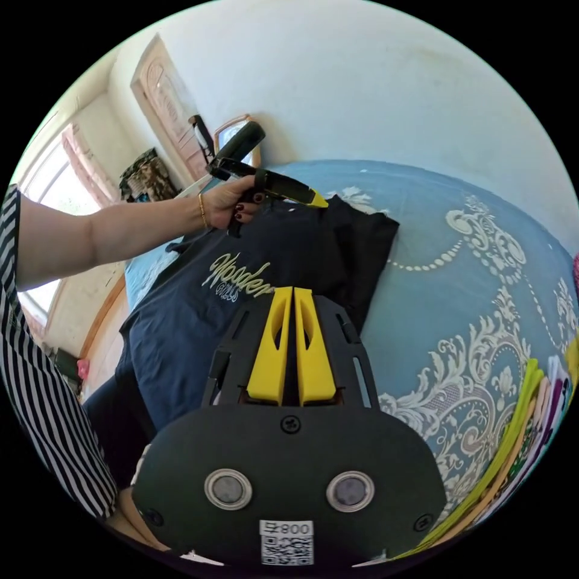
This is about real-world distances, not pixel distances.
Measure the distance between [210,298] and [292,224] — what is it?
26.3 cm

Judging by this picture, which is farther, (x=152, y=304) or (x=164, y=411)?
(x=152, y=304)

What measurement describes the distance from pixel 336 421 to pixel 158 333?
457 millimetres

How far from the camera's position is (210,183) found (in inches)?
37.49

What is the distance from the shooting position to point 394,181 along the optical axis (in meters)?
0.413

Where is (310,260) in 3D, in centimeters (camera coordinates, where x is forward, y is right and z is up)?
(31.7, 3.6, 6.5)

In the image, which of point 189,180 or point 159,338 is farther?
point 189,180

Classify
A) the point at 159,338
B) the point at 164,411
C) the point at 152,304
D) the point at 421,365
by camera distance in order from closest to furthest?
the point at 421,365, the point at 164,411, the point at 159,338, the point at 152,304

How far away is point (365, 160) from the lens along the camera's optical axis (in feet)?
1.798

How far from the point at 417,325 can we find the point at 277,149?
1.048m

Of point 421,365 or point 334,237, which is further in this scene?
point 334,237

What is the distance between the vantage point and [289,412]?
0.158 feet

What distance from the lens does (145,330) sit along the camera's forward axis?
14.02 inches

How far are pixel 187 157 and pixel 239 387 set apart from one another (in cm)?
236.7

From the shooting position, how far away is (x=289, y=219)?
0.421m

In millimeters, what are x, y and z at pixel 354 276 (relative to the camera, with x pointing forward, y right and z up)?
(266, 104, 29)

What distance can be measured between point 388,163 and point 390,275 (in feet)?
1.950

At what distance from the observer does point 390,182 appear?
41.4cm

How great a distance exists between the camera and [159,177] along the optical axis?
143.9 cm

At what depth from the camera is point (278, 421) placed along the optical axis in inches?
1.77

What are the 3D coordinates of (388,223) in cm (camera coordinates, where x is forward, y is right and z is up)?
(31.0, 20.6, 15.1)

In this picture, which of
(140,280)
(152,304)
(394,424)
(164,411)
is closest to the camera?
(394,424)

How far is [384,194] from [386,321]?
15.08 inches
